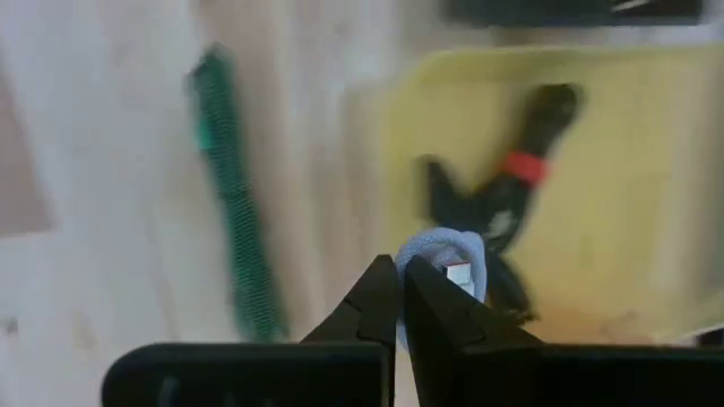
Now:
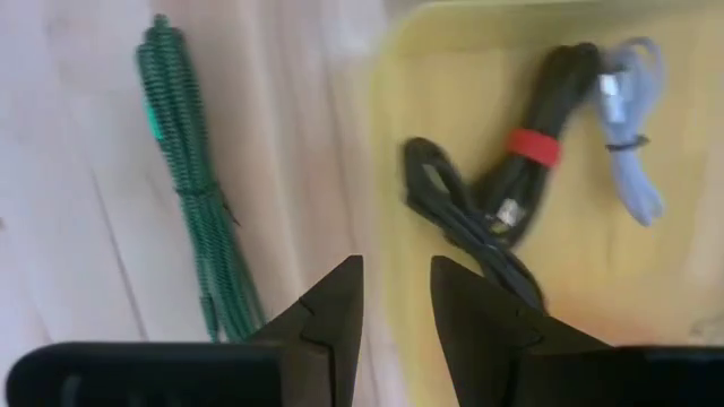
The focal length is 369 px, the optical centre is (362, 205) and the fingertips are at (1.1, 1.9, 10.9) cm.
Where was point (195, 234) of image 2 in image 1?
[232, 233]
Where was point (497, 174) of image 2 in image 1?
[492, 189]
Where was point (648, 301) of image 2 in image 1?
[618, 300]
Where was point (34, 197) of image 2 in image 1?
[87, 200]
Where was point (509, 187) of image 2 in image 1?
[502, 200]
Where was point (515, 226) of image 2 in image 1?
[506, 233]
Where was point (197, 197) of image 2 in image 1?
[238, 201]
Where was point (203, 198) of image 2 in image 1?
[241, 202]
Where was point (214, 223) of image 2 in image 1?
[249, 224]
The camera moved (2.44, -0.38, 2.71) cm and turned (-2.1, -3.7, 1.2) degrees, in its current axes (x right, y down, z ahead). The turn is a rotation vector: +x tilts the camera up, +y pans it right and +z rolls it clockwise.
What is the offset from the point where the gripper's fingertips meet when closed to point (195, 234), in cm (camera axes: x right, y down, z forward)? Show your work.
In image 1: (232, 233)
Lens distortion: small
With the camera's turn undone = (232, 233) rotated by (2.1, 3.7, -1.2) degrees = (259, 221)
Disparity in x = 259 - 195 = 64 px
Pixels from centre = 259 - 362 = -103 px
Depth = (focal length · move right - pixels from centre · move ahead) / disparity = (369 · 2.44 - (-103) · 2.71) / 64 = (900.36 - (-279.13)) / 64 = 1179.49 / 64 = 18.4 cm
Right of the camera = (x - centre x) · depth / focal length = (195 - 362) · 18.4 / 369 = -8.3 cm
Down from the camera = (y - centre y) · depth / focal length = (234 - 205) · 18.4 / 369 = 1.4 cm
Offset = (right, down, depth) - fingertips = (-8.3, 1.4, 18.4) - (1.1, 1.9, 10.9) = (-9.4, -0.5, 7.5) cm
Between the fingers? no
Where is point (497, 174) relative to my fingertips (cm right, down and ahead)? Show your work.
In image 1: (492, 189)
Lens distortion: small
With the camera's turn undone = (492, 189) rotated by (2.1, 3.7, -1.2) degrees = (519, 172)
Disparity in x = 519 - 497 = 22 px
Pixels from centre = 519 - 362 = 157 px
Depth = (focal length · move right - pixels from centre · move ahead) / disparity = (369 · 2.44 - 157 · 2.71) / 22 = (900.36 - 425.47) / 22 = 474.89 / 22 = 21.6 cm
Right of the camera = (x - centre x) · depth / focal length = (497 - 362) · 21.6 / 369 = 7.9 cm
Down from the camera = (y - centre y) · depth / focal length = (174 - 205) · 21.6 / 369 = -1.8 cm
Offset = (right, down, depth) - fingertips = (7.9, -1.8, 21.6) - (1.1, 1.9, 10.9) = (6.8, -3.7, 10.7) cm
Between the fingers? no
